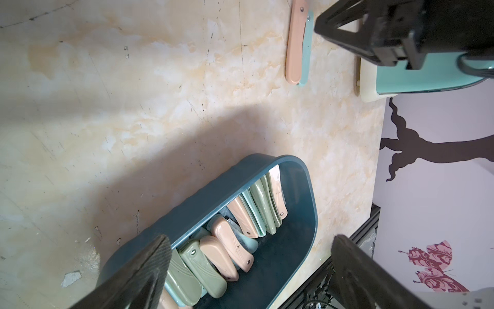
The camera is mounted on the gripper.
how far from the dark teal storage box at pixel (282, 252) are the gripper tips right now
About 7.6 inches

